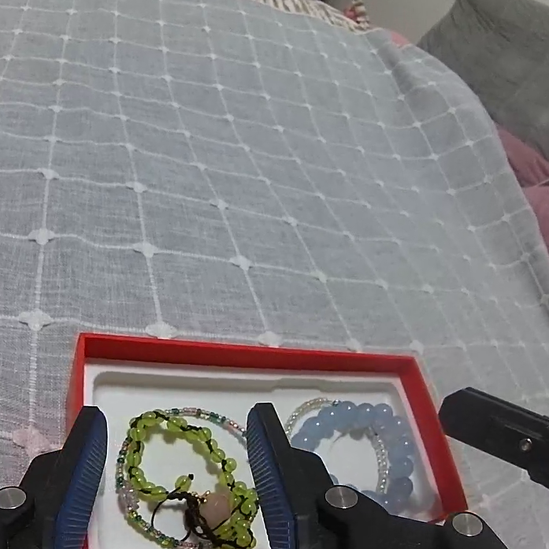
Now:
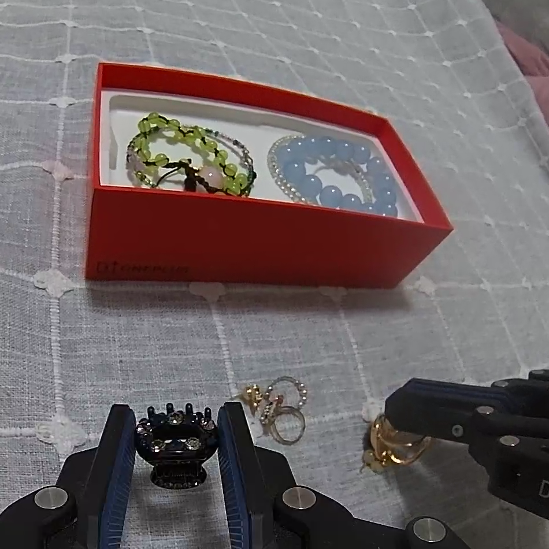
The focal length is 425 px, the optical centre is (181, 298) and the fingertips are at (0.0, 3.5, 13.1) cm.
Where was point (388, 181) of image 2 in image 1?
[406, 447]
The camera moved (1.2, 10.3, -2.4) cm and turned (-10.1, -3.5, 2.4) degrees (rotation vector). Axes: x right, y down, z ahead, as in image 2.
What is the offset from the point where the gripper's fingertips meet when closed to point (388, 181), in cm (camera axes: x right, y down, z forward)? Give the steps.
In image 1: (406, 447)
Lens distortion: too large to triangulate
Estimated depth: about 21.5 cm
Right of the camera: about 11.7 cm
Down from the camera: about -6.6 cm
From the fingertips = (right, down, depth) - fingertips = (11.7, -6.6, 21.5) - (0.0, 3.5, 13.1) = (11.7, -10.1, 8.4) cm
Would closing now pinch that exact spot? no
